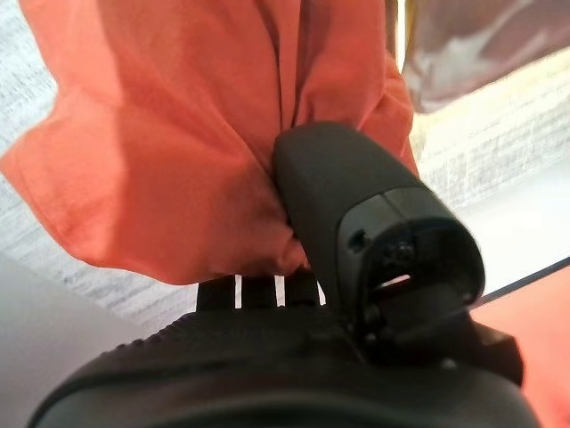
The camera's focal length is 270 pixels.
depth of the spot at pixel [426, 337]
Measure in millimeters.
I'd say 47 mm.
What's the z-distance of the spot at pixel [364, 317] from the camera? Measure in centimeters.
It's 5 cm away.
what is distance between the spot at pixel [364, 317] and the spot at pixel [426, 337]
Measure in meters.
I get 0.01 m.
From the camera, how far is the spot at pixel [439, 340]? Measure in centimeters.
5 cm from the camera.
